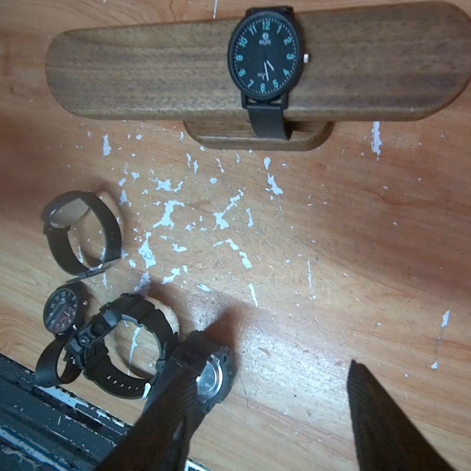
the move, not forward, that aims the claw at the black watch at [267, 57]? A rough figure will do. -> 5mm left, then 101mm up
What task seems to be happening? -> A gripper seems to be placing watches on a wooden display stand or taking them off it.
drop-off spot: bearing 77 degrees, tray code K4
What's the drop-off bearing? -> 77 degrees
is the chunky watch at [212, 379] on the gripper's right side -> no
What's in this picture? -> A worn wooden surface with one dark watch on a wooden stand, several other dark watches lying at the left, and black gripper fingers at the bottom edge.
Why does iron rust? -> Iron rusts because it reacts with oxygen and water to form iron oxides.
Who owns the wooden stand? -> The photo can't show who owns the wooden stand.
